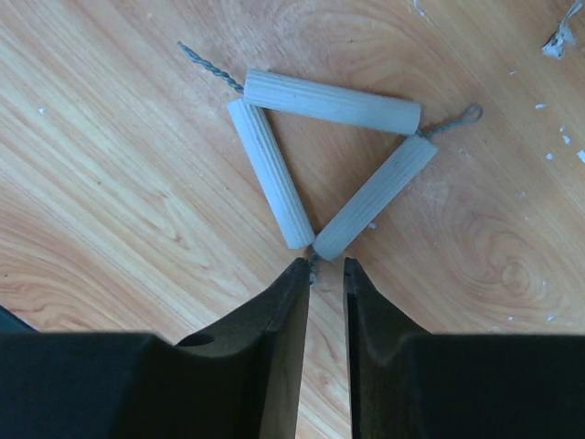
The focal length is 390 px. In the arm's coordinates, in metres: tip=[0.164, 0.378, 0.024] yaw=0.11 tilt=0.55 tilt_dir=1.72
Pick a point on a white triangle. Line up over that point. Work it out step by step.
White triangle: pixel (328, 155)
Where the gripper would land: (326, 264)
Gap right in the picture ≈ 0.001 m
Gap up in the picture ≈ 0.043 m
Picture right, in the arm's axes = (cos(yaw), sin(yaw)) = (cos(0.11), sin(0.11)) = (0.994, 0.110)
Picture up, in the arm's axes = (-sin(yaw), cos(yaw)) = (-0.110, 0.994)
Move = gap right · picture right + gap up · picture up = 0.001 · (0.994, 0.110) + 0.043 · (-0.110, 0.994) = (-0.004, 0.043) m
Target = tip + move = (0.164, 0.378) + (-0.004, 0.043) = (0.160, 0.421) m
Length of the move = √((-0.004)² + 0.043²) = 0.043 m
Lined up to begin with (within 0.02 m)? 0.043 ≥ 0.02, so no
